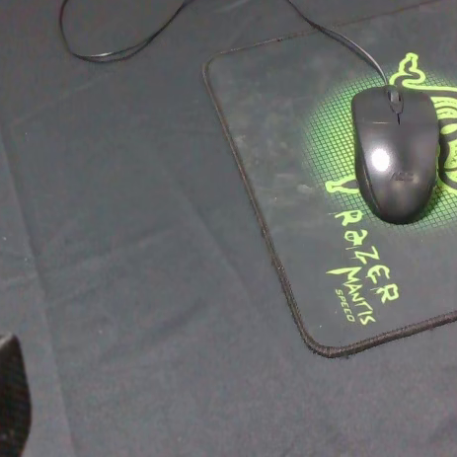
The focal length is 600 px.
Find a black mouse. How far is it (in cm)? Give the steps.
Location: (396, 121)
Edge pixels: (355, 157), (437, 152)
Span in pixels = sqrt((437 - 355)^2 + (157 - 152)^2) = 82 px
True span: about 5.3 cm
Depth = focal length * true span / span in pixels = 600 * 5.3 / 82 = 38.8 cm
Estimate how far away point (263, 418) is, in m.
0.343
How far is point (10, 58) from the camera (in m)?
0.511
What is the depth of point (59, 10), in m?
0.541
